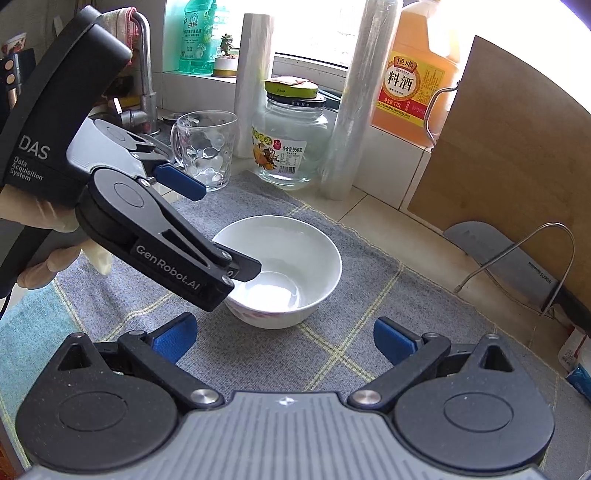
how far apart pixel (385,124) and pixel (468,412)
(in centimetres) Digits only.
39.6
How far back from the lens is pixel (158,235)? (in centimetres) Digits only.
10.6
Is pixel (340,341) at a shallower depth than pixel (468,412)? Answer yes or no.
no
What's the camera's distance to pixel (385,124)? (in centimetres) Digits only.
35.0
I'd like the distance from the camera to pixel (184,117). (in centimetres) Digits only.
32.0
